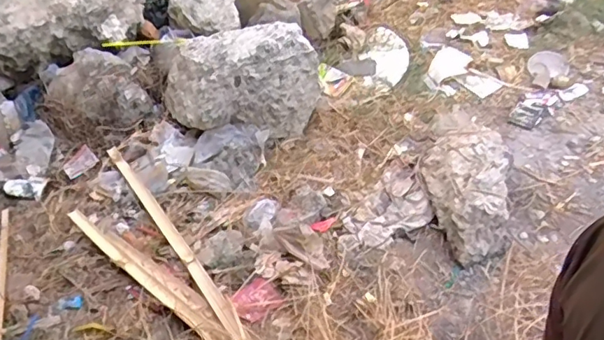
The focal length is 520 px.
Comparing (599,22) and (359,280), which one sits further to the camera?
(599,22)

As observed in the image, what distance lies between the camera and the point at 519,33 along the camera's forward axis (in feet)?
4.368

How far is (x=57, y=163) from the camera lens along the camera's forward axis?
1.175 metres

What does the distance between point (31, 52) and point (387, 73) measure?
85.3cm

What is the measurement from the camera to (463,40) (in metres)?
1.337

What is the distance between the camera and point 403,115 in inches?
47.68

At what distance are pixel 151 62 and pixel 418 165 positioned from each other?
72.6cm

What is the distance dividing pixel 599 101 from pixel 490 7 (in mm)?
432

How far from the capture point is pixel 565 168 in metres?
1.068

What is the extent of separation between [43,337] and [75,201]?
31.0 centimetres

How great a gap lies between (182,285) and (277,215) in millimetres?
230

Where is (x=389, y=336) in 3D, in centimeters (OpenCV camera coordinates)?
(13.5, 25.6, 79.3)

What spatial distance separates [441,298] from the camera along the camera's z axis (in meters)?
0.881

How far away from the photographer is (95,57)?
1.218 m

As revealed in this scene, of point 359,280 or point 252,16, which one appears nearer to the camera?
point 359,280

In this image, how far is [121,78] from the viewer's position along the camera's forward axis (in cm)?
118.9

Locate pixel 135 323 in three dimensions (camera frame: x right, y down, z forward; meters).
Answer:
(-0.284, 0.261, 0.879)

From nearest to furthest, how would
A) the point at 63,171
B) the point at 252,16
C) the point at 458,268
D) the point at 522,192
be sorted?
the point at 458,268 < the point at 522,192 < the point at 63,171 < the point at 252,16

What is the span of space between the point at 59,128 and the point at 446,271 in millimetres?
906

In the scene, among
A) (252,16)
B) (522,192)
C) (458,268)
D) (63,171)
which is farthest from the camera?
(252,16)

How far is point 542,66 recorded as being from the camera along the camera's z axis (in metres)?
1.242

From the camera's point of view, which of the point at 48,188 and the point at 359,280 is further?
the point at 48,188

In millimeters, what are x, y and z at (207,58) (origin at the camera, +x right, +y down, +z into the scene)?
(-202, -239, 1108)
